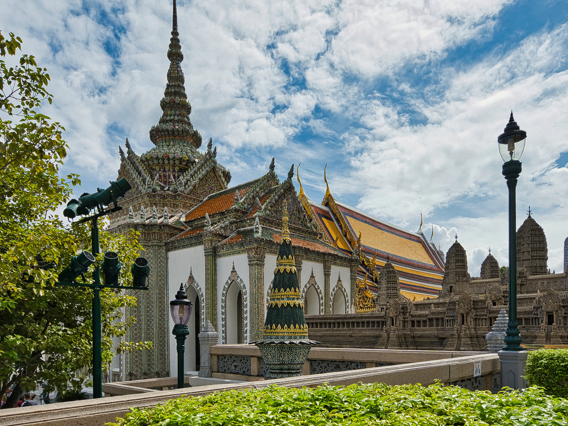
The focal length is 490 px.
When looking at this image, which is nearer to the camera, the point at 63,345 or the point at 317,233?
the point at 63,345

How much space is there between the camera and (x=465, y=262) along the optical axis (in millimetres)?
32703

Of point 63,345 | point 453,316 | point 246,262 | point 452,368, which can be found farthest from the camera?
point 246,262

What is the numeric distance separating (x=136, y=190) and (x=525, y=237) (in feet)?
80.4

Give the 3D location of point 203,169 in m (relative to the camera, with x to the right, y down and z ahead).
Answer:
(-4.47, -2.42, 27.42)

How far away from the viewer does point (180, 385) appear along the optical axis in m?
9.91

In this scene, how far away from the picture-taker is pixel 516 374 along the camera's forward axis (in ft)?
27.7

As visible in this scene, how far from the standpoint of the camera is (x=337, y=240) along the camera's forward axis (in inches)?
1395

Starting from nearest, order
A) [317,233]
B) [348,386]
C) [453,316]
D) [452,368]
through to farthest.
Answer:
[348,386] → [452,368] → [453,316] → [317,233]

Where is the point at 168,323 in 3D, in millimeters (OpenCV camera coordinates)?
(-5386, 5131, 22827)

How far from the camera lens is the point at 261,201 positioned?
23774mm

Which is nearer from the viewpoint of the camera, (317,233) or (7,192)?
(7,192)

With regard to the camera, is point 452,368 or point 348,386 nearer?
point 348,386

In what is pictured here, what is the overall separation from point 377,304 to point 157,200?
44.5ft

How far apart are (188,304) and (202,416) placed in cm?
746

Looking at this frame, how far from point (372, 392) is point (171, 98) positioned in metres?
27.8

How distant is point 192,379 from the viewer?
1462 cm

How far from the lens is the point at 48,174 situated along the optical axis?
8074 mm

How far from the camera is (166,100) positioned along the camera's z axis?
29.6m

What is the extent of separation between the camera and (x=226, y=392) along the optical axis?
14.1ft

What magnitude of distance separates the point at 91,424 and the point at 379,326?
55.3 feet

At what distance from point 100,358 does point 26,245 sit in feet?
6.19

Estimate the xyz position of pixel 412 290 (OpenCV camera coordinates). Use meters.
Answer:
(9.55, 5.81, 36.73)
